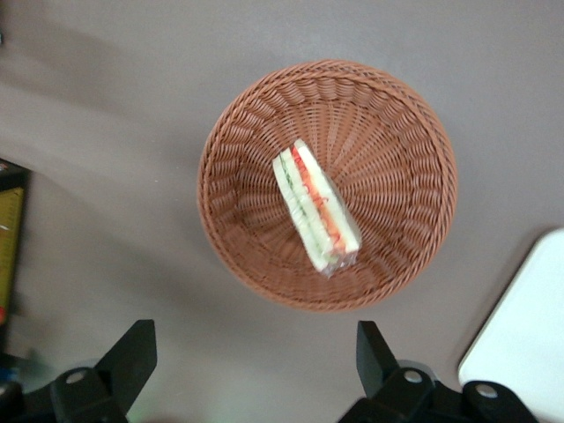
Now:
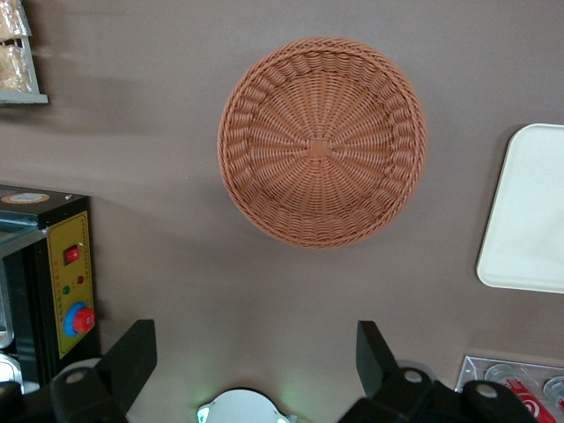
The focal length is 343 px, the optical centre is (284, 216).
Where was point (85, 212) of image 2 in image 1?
[20, 190]
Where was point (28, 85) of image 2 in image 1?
out of view
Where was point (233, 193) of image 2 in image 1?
[206, 219]
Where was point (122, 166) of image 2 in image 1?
[80, 146]
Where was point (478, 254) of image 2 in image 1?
[466, 351]
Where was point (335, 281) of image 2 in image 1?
[299, 340]
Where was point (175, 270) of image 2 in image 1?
[118, 281]
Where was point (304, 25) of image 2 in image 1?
[344, 41]
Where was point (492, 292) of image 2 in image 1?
hidden
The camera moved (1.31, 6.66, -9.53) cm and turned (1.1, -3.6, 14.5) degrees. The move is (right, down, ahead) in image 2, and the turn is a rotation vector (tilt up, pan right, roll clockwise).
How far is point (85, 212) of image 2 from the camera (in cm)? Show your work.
In image 1: (20, 190)
Lens distortion: small
Corrected for the turn = (20, 190) rotated by (-1.1, 3.6, -14.5) degrees = (55, 259)
Parallax in y = 259 - 212 = 47 px
Pixels from centre = 259 - 216 = 43 px
Depth = (focal length * move down - pixels from centre * move ahead) / parallax = (343 * 6.66 - 43 * (-9.53)) / 47 = (2284.38 - (-409.79)) / 47 = 2694.17 / 47 = 57.3 cm
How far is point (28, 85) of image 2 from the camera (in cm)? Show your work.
In image 1: out of view, so can't triangulate
Depth: about 50.7 cm
